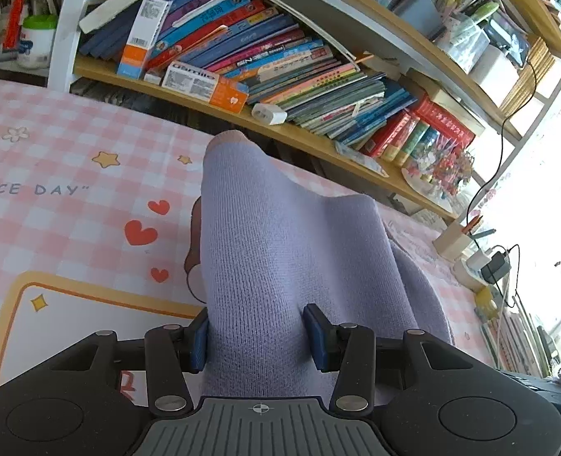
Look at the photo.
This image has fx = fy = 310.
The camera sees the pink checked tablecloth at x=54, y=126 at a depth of 0.316 m.
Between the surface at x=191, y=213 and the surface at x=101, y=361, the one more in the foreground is the surface at x=101, y=361.
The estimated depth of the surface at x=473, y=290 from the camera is 0.564 m.
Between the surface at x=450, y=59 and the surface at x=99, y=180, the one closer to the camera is the surface at x=99, y=180.
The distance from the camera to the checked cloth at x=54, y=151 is 0.287 m.
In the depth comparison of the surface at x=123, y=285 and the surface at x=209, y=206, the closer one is the surface at x=209, y=206.
